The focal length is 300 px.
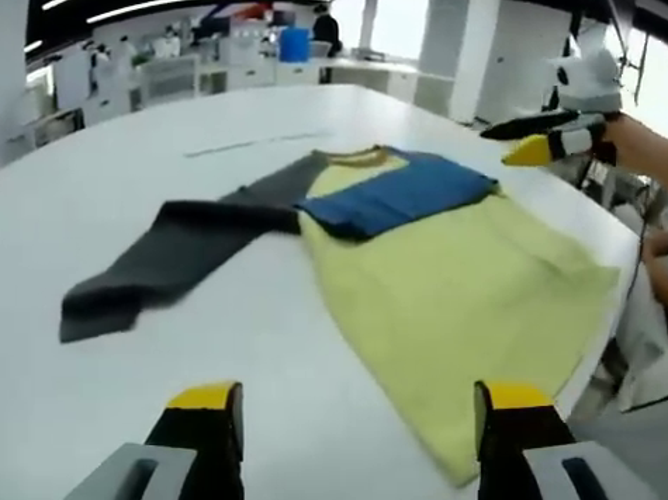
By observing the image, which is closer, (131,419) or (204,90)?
(131,419)

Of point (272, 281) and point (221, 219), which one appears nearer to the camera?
point (272, 281)

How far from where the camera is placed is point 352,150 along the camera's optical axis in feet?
1.607

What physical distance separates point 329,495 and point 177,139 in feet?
2.014

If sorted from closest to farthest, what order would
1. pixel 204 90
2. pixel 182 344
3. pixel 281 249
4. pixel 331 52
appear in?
1. pixel 182 344
2. pixel 281 249
3. pixel 204 90
4. pixel 331 52

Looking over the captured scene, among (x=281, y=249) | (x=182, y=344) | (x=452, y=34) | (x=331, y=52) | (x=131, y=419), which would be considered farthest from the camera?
(x=331, y=52)

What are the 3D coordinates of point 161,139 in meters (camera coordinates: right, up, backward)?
(-0.365, 0.230, -0.519)

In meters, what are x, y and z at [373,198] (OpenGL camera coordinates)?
(0.046, 0.061, -0.351)

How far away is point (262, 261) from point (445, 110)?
4.376 metres

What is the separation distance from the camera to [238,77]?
77.76 inches

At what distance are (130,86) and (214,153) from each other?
6.504 ft

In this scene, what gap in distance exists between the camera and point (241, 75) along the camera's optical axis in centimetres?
197.5

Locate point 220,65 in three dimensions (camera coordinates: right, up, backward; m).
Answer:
(-0.978, 1.536, -2.019)

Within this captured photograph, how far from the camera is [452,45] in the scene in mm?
3274

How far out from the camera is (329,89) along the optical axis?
991 millimetres

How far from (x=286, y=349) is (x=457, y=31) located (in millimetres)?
4603

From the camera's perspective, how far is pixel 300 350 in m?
0.198

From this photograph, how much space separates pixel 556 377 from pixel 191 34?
22.602 ft

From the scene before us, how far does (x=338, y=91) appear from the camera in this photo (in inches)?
37.83

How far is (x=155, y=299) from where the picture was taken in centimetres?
21.7

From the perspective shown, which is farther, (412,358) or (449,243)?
(449,243)

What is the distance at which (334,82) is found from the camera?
350.5 cm

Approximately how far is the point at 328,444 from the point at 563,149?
0.990 ft
